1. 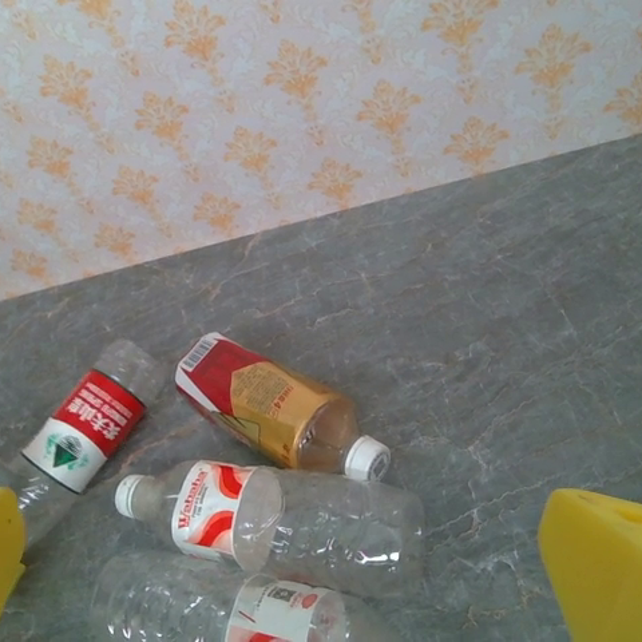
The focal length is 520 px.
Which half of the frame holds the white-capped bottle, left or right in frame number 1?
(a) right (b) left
(b) left
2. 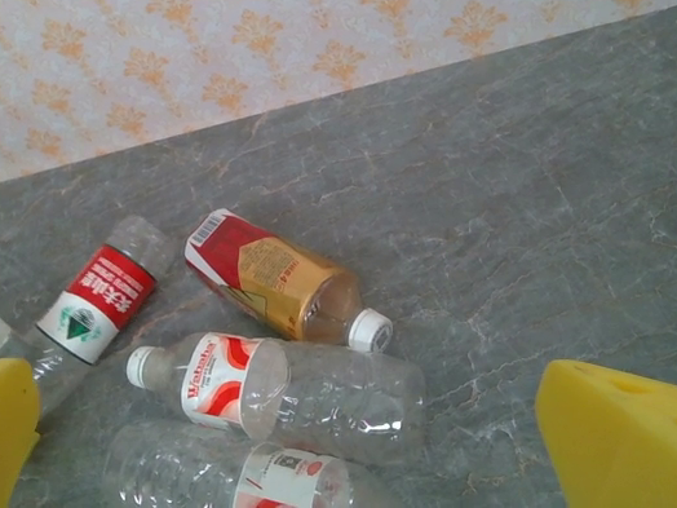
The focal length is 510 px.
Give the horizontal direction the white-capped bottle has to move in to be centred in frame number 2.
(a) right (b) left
(a) right
